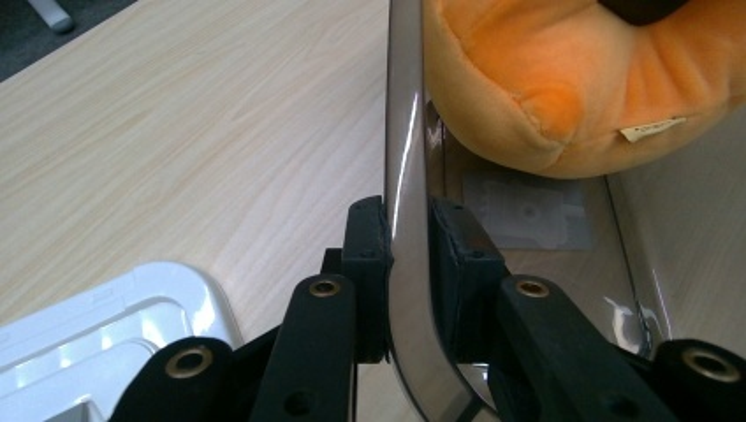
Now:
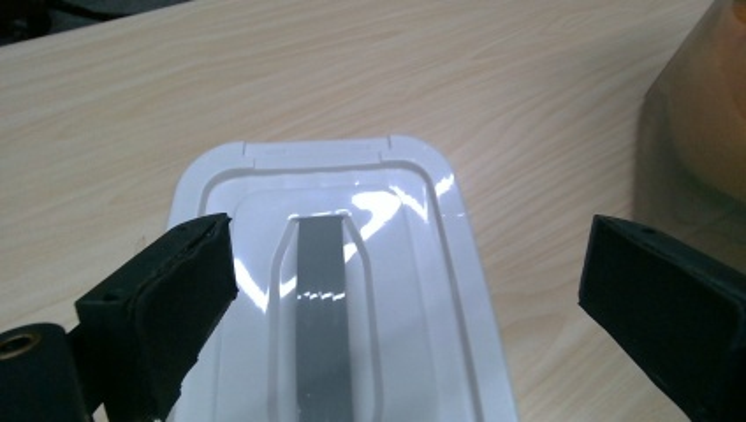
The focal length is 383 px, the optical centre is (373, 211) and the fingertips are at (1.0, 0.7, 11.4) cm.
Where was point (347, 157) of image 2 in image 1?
[90, 315]
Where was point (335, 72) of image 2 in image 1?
[73, 196]
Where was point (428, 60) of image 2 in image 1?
[181, 140]
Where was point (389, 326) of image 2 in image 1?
out of view
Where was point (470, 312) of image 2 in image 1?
out of view
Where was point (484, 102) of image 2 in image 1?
[251, 173]
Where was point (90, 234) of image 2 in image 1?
out of view
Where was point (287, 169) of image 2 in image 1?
[20, 359]
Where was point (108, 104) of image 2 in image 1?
out of view
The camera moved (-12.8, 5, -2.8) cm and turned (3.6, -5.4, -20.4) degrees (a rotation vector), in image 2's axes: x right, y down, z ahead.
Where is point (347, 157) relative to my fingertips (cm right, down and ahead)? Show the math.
Same point in image 1: (90, 315)
Lens distortion: small
With the camera's turn undone = (90, 315) rotated by (-3.6, 5.4, 20.4) degrees = (118, 239)
Shift in x = 118 - 347 = -229 px
Pixels from centre = 118 - 373 = -255 px
Depth = (focal length * move right - pixels from centre * move ahead) / shift = (383 * (-12.8) - (-255) * (-2.8)) / (-229) = (-4902.4 - 714) / (-229) = -5616.4 / (-229) = 24.5 cm
Right of the camera = (x - centre x) * depth / focal length = (347 - 373) * 24.5 / 383 = -1.7 cm
Down from the camera = (y - centre y) * depth / focal length = (157 - 211) * 24.5 / 383 = -3.5 cm
From the fingertips = (right, down, depth) - fingertips = (-1.7, -3.5, 24.5) - (1.0, 0.7, 11.4) = (-2.7, -4.2, 13.1) cm
Between the fingers? no
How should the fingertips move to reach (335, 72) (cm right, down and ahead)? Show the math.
Same point in image 1: (73, 196)
Lens distortion: small
With the camera's turn undone = (73, 196) rotated by (-3.6, 5.4, 20.4) degrees = (147, 130)
Shift in x = 147 - 335 = -188 px
Pixels from centre = 147 - 373 = -226 px
Depth = (focal length * move right - pixels from centre * move ahead) / shift = (383 * (-12.8) - (-226) * (-2.8)) / (-188) = (-4902.4 - 632.8) / (-188) = -5535.2 / (-188) = 29.4 cm
Right of the camera = (x - centre x) * depth / focal length = (335 - 373) * 29.4 / 383 = -2.9 cm
Down from the camera = (y - centre y) * depth / focal length = (72 - 211) * 29.4 / 383 = -10.7 cm
From the fingertips = (right, down, depth) - fingertips = (-2.9, -10.7, 29.4) - (1.0, 0.7, 11.4) = (-3.9, -11.4, 18.0) cm
Between the fingers? no
